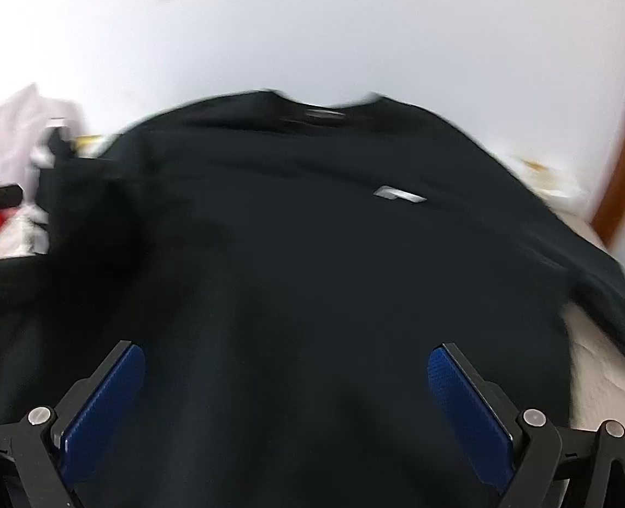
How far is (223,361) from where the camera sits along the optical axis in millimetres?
219

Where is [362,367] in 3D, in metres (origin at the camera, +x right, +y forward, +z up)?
(0.036, 0.232, -0.081)

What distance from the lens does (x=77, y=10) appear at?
36.1cm

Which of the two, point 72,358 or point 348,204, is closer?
point 72,358

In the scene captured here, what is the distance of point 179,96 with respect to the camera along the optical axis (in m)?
0.469

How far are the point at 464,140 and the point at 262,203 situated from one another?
0.301 m

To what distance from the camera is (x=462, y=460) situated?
177mm

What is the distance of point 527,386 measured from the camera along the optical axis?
0.215 meters

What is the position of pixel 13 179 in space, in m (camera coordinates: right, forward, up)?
(-0.553, 0.437, 0.137)

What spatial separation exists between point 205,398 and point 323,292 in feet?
0.424

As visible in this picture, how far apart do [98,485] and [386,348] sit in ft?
0.739

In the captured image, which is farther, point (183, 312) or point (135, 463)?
point (183, 312)

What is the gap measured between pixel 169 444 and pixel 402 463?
5.77 inches

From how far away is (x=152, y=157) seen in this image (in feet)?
1.316

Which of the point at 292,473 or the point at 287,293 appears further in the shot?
the point at 287,293

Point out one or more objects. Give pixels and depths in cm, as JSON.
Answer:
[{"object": "black long-sleeved sweatshirt", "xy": [334, 269], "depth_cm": 30.3}]

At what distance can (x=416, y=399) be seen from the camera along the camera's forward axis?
0.698 ft

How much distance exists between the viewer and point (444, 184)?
1.311 ft
